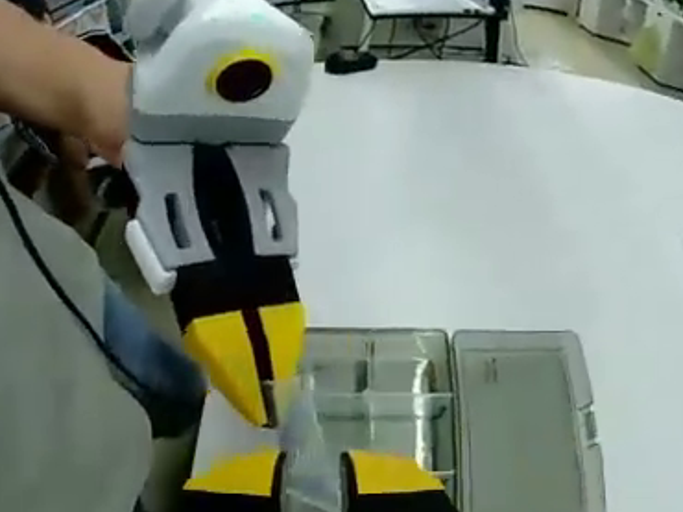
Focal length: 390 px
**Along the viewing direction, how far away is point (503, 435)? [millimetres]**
about 253 millimetres

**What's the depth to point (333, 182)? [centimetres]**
about 47.2 centimetres

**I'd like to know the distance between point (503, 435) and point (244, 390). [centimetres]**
about 21.4 centimetres

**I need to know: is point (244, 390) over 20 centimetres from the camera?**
no

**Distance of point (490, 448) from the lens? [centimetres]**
about 24.8 centimetres

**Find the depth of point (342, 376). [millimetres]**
about 308 millimetres

